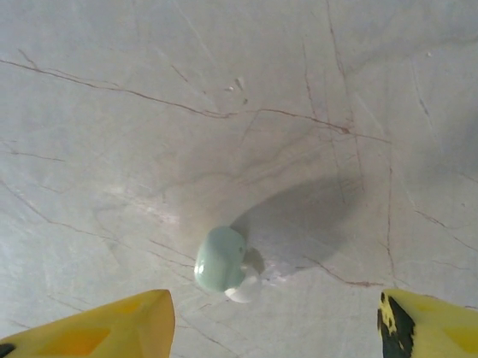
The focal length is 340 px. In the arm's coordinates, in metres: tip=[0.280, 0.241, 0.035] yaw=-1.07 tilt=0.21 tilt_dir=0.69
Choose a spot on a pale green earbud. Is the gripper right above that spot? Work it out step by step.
Pale green earbud: at (221, 264)
Going straight down, the gripper lands at: (277, 265)
Gap right in the picture ≈ -0.018 m
Gap up in the picture ≈ 0.005 m
Picture right, in the arm's axes = (cos(yaw), sin(yaw)) = (cos(-1.07), sin(-1.07)) = (0.480, -0.877)
Picture up, in the arm's axes = (-sin(yaw), cos(yaw)) = (0.877, 0.480)
Move = gap right × picture right + gap up × picture up = -0.018 × (0.480, -0.877) + 0.005 × (0.877, 0.480) = (-0.004, 0.018) m
New position = tip + move = (0.280, 0.241) + (-0.004, 0.018) = (0.276, 0.259) m
Length of the move = √((-0.004)² + 0.018²) = 0.018 m
Lined up (within 0.02 m)? 0.018 < 0.02, so yes
